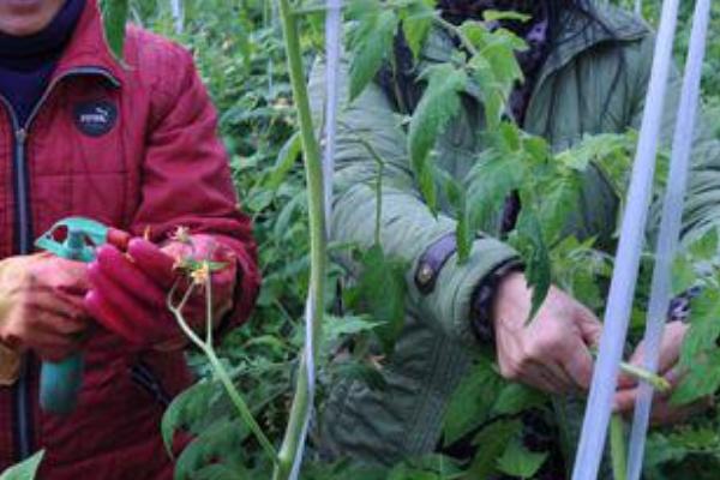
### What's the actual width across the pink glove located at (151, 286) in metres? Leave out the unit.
0.10

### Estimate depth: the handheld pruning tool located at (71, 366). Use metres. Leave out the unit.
1.85

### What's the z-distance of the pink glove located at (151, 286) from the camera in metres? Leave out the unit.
1.75

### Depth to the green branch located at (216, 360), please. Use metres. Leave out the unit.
1.61

